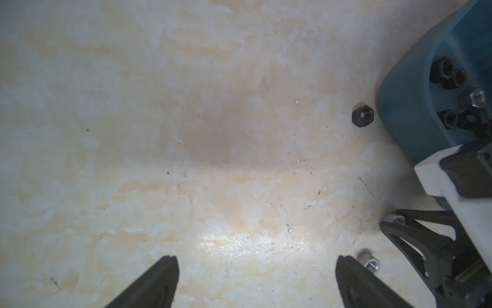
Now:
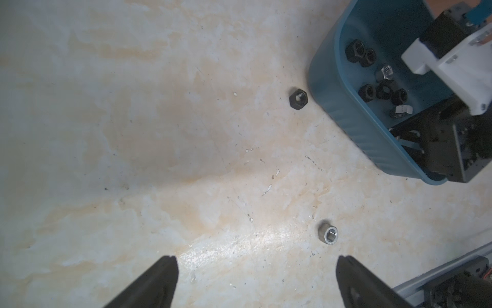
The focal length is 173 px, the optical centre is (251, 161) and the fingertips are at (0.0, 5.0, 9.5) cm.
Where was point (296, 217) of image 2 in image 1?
[336, 238]
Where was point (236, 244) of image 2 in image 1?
[271, 251]
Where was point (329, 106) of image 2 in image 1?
[398, 127]
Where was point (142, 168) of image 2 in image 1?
[200, 160]
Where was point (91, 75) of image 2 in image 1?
[173, 69]
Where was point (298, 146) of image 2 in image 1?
[352, 165]
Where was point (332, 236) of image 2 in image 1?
[372, 268]
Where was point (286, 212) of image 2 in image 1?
[327, 232]
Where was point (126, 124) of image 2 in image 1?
[194, 118]
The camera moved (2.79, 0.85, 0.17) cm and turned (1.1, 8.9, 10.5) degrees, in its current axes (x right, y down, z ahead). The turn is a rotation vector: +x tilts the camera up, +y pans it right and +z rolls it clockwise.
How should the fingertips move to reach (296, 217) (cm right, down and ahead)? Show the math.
Match in image 1: (336, 238)
Lens distortion: small
Without the rotation = (336, 238) rotated by (-1.1, -8.9, -10.5) degrees = (317, 223)
Disparity in x = 317 - 296 = 21 px
Pixels from centre = 317 - 251 = 66 px
Depth = (focal length · move right - pixels from centre · move ahead) / disparity = (173 · 2.79 - 66 · 0.17) / 21 = (482.67 - 11.22) / 21 = 471.45 / 21 = 22.4 cm
Right of the camera ≈ 5.9 cm
Down from the camera ≈ 6.7 cm
Offset = (right, down, depth) - fingertips = (5.9, 6.7, 22.4) - (0.0, 5.0, 9.5) = (5.9, 1.7, 12.9) cm
Between the fingers? no
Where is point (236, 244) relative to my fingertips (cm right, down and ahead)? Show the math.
Match in image 1: (271, 251)
Lens distortion: small, but non-square pixels can throw off triangulation
Depth ≈ 20.4 cm
Right of the camera ≈ -1.7 cm
Down from the camera ≈ 9.1 cm
Offset = (right, down, depth) - fingertips = (-1.7, 9.1, 20.4) - (0.0, 5.0, 9.5) = (-1.7, 4.1, 10.9) cm
Between the fingers? no
